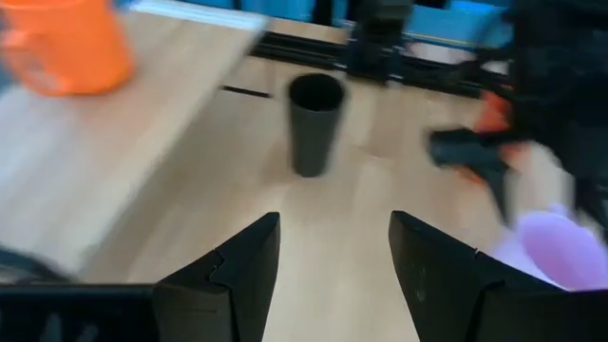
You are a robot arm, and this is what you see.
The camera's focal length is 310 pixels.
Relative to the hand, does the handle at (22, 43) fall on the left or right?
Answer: left
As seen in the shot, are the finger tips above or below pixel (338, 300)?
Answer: above
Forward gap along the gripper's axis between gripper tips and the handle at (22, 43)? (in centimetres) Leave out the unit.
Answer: 17.6
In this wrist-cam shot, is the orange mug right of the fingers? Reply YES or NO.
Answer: NO
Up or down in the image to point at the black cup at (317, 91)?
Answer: up
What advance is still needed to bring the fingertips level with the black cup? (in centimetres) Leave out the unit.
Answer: 31.7
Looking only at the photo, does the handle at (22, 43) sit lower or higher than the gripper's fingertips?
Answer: higher
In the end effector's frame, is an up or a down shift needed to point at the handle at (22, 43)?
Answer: up
